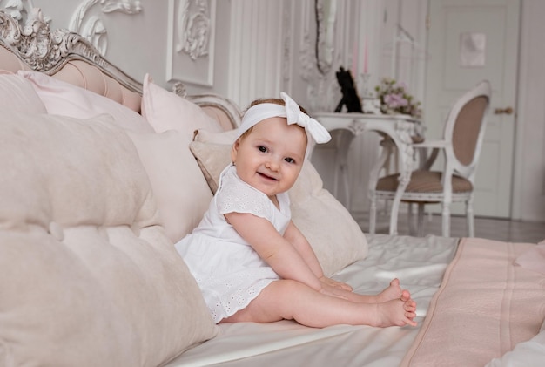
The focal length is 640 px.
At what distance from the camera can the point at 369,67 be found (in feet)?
19.0

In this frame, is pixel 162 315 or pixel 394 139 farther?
pixel 394 139

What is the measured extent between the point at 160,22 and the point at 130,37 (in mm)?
259

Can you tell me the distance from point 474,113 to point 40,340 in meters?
3.89

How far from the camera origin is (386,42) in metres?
6.39

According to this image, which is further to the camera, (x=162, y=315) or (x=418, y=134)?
(x=418, y=134)

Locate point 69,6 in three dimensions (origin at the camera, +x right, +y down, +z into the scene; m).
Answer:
(-0.61, -0.53, 1.94)

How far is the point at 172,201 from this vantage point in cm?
141

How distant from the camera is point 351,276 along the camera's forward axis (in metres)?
1.64

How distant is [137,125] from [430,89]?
5952 mm

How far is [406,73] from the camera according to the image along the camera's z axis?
22.7ft

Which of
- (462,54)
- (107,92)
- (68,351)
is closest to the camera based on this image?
(68,351)

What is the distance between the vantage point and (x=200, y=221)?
148 cm

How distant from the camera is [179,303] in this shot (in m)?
0.95

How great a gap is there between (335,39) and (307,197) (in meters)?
3.33

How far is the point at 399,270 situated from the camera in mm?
1695

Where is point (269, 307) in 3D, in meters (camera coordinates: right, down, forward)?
(-0.01, 0.23, 1.21)

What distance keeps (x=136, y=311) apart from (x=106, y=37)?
59.2 inches

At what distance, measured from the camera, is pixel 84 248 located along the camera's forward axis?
2.71ft

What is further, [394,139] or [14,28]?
[394,139]

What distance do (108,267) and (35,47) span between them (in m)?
0.97

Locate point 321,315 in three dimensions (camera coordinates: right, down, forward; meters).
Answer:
(0.09, 0.24, 1.18)

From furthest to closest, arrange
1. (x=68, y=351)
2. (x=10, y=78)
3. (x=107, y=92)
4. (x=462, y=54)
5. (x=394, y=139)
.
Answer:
(x=462, y=54) → (x=394, y=139) → (x=107, y=92) → (x=10, y=78) → (x=68, y=351)
